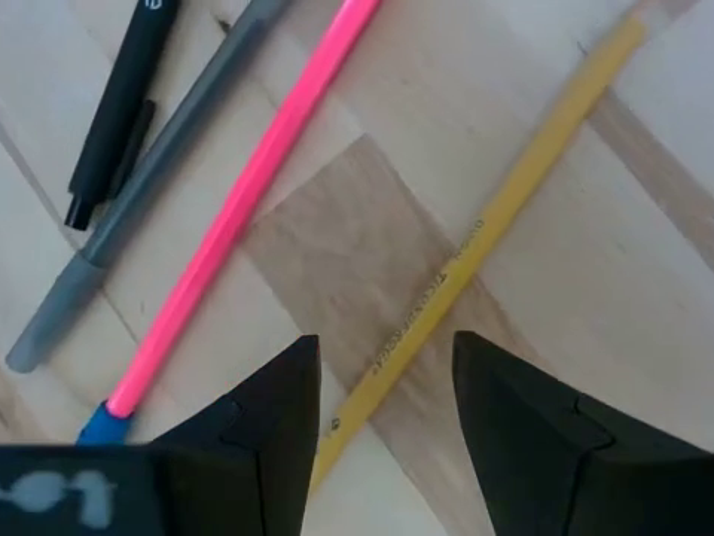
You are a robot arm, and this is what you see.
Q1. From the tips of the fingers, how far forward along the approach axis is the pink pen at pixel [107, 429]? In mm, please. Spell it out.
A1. seventeen millimetres

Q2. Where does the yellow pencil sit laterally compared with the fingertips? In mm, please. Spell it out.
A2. fifty-two millimetres right

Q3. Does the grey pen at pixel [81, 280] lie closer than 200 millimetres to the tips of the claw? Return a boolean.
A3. true

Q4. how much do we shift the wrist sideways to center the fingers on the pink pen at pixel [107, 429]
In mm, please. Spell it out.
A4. seventy-nine millimetres left

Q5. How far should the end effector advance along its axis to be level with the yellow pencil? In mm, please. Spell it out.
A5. thirty millimetres

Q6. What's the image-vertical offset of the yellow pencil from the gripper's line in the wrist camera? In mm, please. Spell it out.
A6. sixty-four millimetres up

